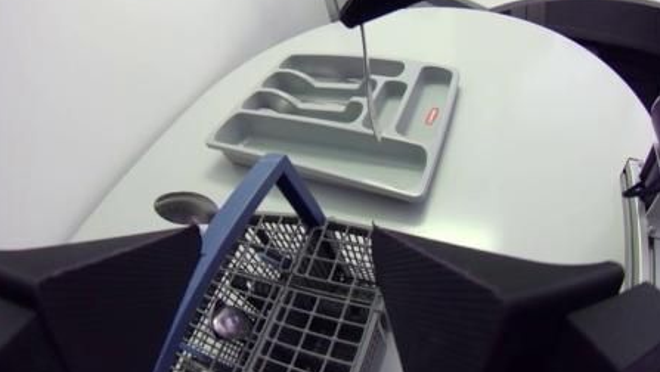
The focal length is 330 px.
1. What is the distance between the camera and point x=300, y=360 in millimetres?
~218 mm
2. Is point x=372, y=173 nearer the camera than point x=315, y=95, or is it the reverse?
point x=372, y=173
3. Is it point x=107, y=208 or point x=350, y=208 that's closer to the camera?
point x=350, y=208
